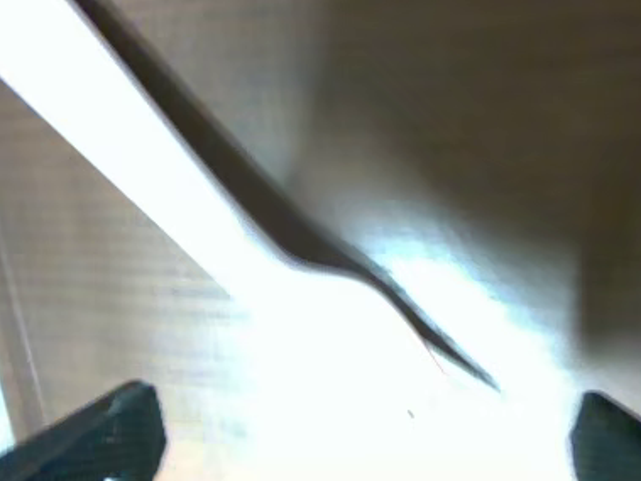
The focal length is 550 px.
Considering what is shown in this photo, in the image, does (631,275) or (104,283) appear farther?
(104,283)

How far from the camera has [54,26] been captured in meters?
0.113

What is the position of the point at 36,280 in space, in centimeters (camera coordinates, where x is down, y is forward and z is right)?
(1.0, 13.8, -6.8)

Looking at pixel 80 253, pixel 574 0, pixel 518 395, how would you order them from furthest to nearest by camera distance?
pixel 80 253 → pixel 518 395 → pixel 574 0

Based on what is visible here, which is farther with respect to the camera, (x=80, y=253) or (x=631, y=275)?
(x=80, y=253)

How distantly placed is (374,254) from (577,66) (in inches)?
1.96

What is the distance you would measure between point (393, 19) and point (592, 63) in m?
0.034

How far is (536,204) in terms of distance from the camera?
0.097 meters

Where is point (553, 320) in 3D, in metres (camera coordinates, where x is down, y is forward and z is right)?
(0.015, 0.103, 0.045)

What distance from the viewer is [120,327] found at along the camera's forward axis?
0.135 metres

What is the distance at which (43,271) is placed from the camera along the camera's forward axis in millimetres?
136

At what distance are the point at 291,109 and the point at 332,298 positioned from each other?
3.9 centimetres

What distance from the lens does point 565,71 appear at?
8.9cm

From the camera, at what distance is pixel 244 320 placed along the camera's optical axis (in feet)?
0.405

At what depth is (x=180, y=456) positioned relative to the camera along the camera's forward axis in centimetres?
14.2

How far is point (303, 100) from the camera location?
104 millimetres

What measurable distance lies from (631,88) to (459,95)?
28mm

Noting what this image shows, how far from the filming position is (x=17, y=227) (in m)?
0.134

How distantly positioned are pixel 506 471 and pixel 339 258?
5.9 centimetres

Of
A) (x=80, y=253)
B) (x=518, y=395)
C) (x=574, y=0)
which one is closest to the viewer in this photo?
(x=574, y=0)

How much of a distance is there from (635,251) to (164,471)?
12.4 cm

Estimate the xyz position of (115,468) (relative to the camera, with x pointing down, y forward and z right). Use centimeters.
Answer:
(3.4, 8.5, -3.0)

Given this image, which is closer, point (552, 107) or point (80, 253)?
point (552, 107)
